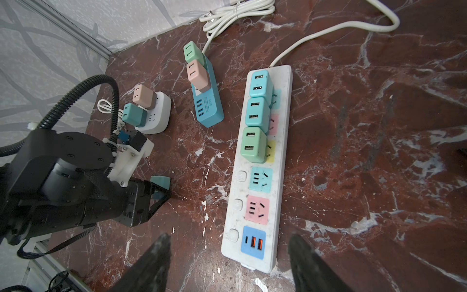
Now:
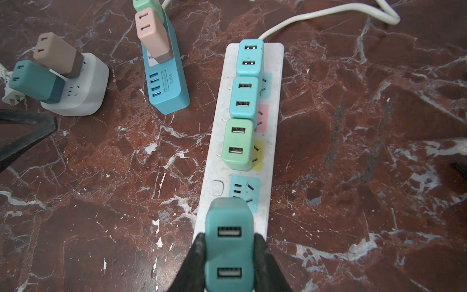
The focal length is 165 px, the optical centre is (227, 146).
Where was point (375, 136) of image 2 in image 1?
[377, 130]
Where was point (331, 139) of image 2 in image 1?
[335, 135]
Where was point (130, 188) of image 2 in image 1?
[187, 180]
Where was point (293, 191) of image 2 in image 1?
[303, 179]
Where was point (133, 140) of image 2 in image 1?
[187, 147]
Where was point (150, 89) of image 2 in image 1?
[197, 111]
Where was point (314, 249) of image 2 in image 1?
[320, 224]
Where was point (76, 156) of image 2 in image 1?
[154, 160]
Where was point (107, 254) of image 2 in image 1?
[174, 223]
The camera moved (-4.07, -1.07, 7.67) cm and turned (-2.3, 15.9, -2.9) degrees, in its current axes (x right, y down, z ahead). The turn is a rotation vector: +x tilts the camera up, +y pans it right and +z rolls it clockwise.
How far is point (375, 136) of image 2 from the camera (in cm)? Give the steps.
Same point in image 1: (377, 130)
Lens distortion: small
With the camera's turn undone = (377, 130) rotated by (2.3, -15.9, 2.9) degrees = (310, 132)
Shift in x = 310 - 375 = -65 px
Pixels from centre = 310 - 227 = 83 px
Depth = (focal length * move right - pixels from centre * move ahead) / shift = (165 * (-4.07) - 83 * 7.67) / (-65) = (-671.55 - 636.61) / (-65) = -1308.16 / (-65) = 20.1 cm
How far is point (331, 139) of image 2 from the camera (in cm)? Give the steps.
Same point in image 1: (335, 135)
Lens distortion: small
With the camera's turn undone = (335, 135) rotated by (2.3, -15.9, 2.9) degrees = (279, 134)
Shift in x = 279 - 331 = -52 px
Pixels from centre = 279 - 227 = 52 px
Depth = (focal length * move right - pixels from centre * move ahead) / shift = (165 * (-4.07) - 52 * 7.67) / (-52) = (-671.55 - 398.84) / (-52) = -1070.39 / (-52) = 20.6 cm
